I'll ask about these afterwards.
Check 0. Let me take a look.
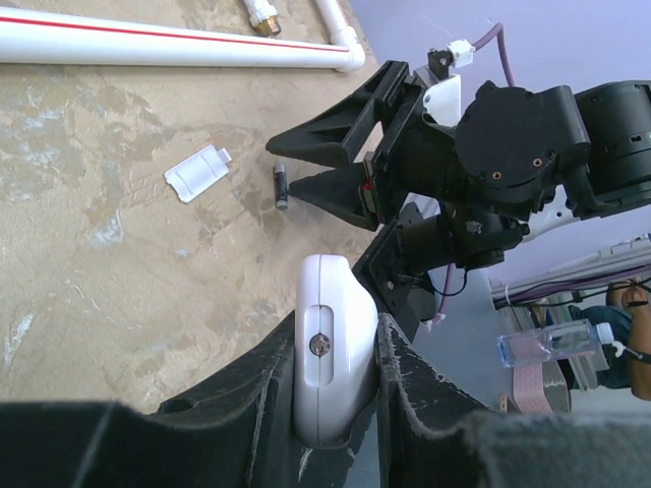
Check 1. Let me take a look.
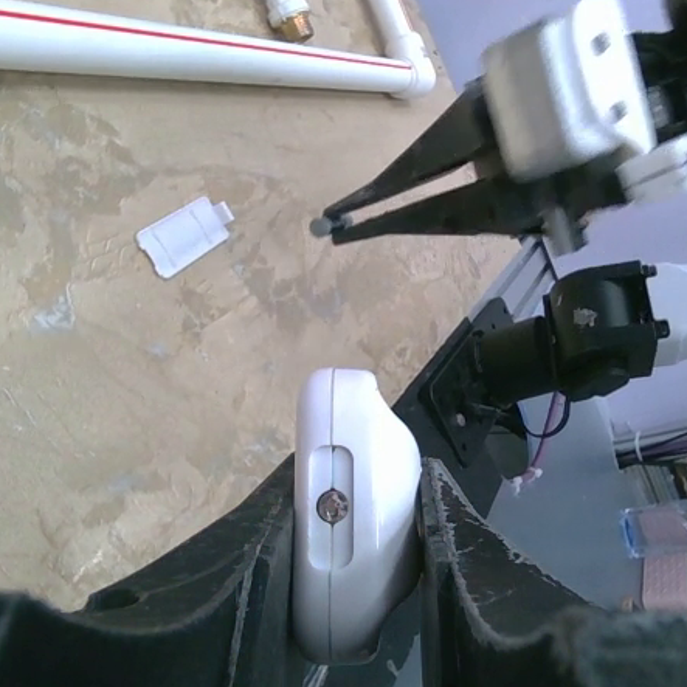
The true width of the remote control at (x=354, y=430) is 0.8 in.
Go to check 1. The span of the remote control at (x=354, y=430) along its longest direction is 1.9 in.
